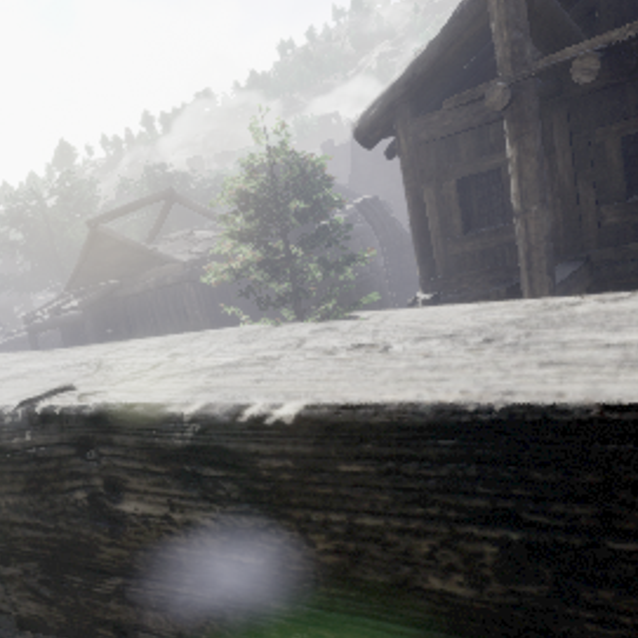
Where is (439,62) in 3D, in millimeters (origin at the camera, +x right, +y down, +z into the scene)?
(1731, -3888, 13388)

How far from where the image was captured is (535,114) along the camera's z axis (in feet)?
34.8

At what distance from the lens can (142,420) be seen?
0.82m

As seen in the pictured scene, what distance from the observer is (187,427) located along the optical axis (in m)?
0.79

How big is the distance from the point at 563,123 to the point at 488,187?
439 cm

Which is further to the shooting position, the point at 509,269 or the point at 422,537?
the point at 509,269

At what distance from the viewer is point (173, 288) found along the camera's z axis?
31670 millimetres

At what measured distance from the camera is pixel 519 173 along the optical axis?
35.1ft

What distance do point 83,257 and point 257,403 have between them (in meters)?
35.2

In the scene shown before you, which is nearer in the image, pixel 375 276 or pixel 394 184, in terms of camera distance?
pixel 375 276

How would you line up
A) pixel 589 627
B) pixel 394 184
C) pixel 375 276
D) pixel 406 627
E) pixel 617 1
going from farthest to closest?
pixel 394 184
pixel 375 276
pixel 617 1
pixel 406 627
pixel 589 627

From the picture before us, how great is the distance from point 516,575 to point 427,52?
13462 mm

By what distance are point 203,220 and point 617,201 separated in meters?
44.1

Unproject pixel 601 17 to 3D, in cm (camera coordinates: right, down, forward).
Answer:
(502, -538, 1658)

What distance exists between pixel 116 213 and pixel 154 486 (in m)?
34.6

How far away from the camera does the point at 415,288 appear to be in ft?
102

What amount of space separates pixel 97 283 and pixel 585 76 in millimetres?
27941

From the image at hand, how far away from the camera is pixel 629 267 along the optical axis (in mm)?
12366

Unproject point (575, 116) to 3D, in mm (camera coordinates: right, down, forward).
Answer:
(3617, -2820, 12751)

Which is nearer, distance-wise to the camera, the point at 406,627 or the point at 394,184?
the point at 406,627

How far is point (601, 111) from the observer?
1258 centimetres

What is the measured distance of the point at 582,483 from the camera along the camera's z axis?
617 millimetres

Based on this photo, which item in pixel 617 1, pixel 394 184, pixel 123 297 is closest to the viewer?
pixel 617 1
